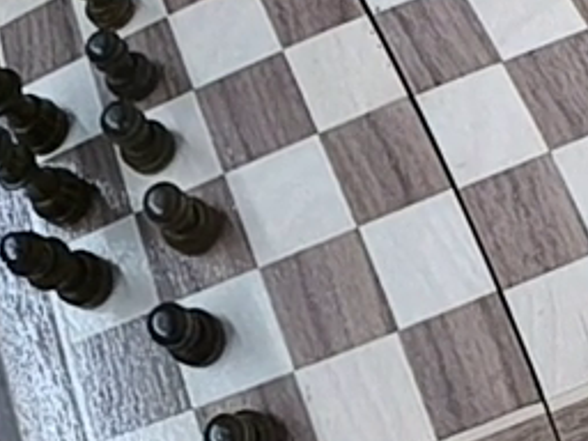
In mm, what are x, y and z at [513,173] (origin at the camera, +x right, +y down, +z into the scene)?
(60, -13, 209)

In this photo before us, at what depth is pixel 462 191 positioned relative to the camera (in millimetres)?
210

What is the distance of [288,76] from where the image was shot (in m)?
0.231

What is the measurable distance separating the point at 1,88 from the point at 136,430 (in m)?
0.104

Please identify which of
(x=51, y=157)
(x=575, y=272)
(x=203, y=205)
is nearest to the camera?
(x=575, y=272)

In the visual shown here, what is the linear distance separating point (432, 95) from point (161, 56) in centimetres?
8.6

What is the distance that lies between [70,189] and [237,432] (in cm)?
9.2

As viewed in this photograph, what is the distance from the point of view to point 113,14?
9.69 inches

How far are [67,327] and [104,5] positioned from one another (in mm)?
104

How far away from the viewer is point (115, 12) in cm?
24.6

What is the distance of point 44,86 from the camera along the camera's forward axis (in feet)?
0.819

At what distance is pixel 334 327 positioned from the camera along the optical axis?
0.206m

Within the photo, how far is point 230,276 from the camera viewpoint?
0.216 meters

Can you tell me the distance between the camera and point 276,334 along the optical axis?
208 mm

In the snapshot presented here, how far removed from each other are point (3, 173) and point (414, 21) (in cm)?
12.6

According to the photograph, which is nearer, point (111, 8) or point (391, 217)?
point (391, 217)

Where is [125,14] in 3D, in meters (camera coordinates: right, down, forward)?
(-0.054, -0.068, 0.248)

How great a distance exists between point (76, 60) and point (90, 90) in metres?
0.014

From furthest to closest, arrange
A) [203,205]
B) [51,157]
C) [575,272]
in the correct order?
[51,157] → [203,205] → [575,272]

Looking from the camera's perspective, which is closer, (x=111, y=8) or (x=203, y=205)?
(x=203, y=205)

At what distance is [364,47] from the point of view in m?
0.229

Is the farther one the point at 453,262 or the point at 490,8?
the point at 490,8

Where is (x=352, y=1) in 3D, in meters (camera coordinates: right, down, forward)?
(0.019, -0.067, 0.235)
